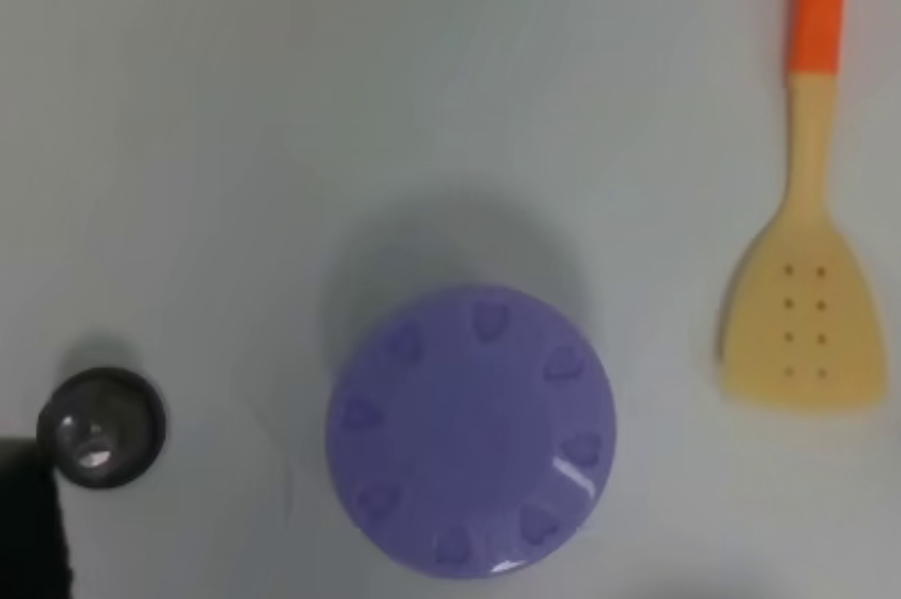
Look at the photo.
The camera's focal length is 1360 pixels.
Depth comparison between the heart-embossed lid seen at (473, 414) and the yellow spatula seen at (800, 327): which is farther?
the yellow spatula

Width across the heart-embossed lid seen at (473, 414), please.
7.0 centimeters

